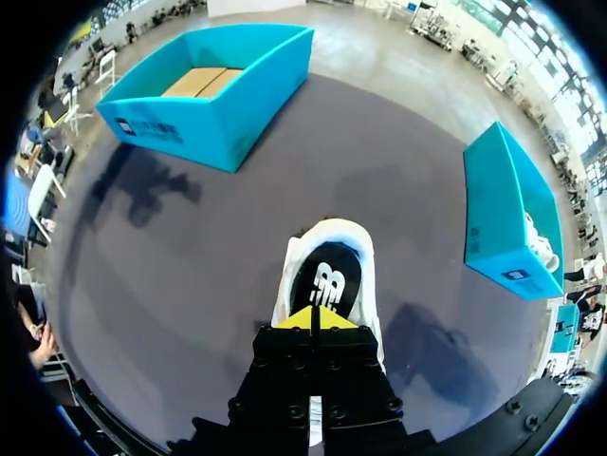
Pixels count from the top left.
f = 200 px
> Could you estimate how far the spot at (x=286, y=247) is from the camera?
10.1 inches
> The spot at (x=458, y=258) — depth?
11.4 inches
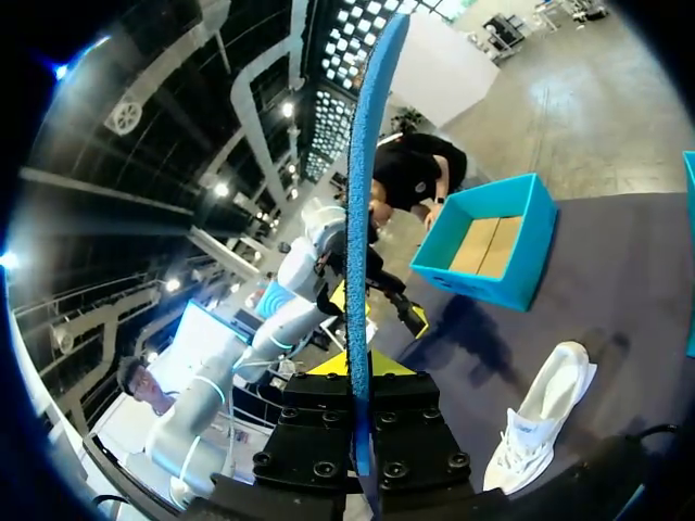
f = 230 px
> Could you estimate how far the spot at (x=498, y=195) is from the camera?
21.7 inches
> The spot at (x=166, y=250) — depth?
176.3 inches
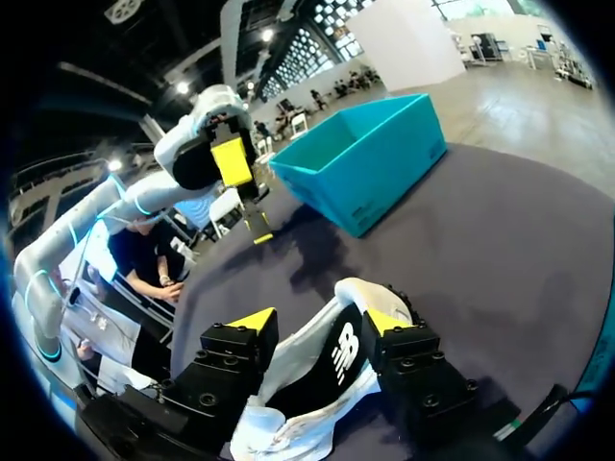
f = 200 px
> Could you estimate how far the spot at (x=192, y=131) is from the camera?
9.8 inches
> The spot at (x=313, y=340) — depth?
6.9 inches
